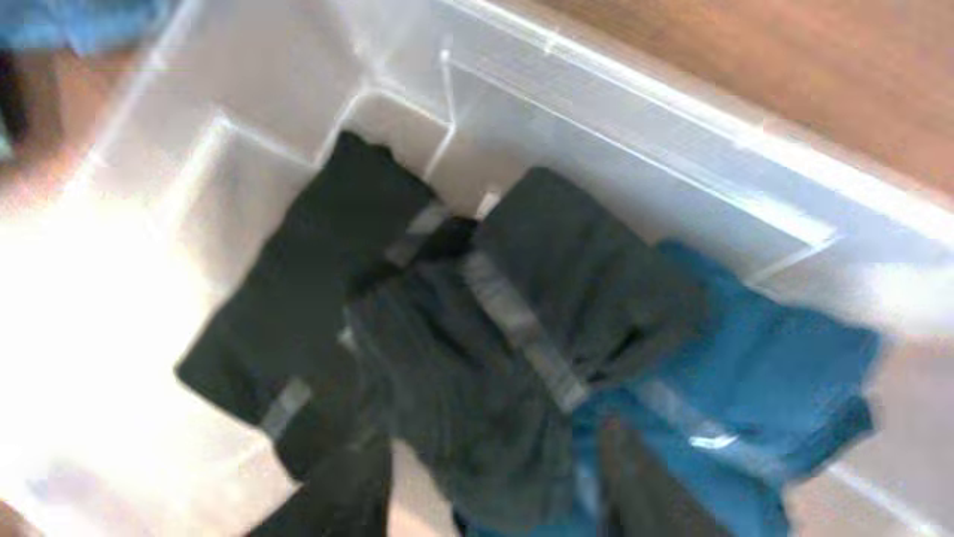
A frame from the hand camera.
1. Sideways distance, fingertips to the blue garment near (760, 372)?
A) left by 12.4 centimeters B) right by 12.4 centimeters
B
2. Work out how far the blue garment near (760, 372) is from the camera's viewpoint.
A) 36.4 centimeters B) 20.7 centimeters
B
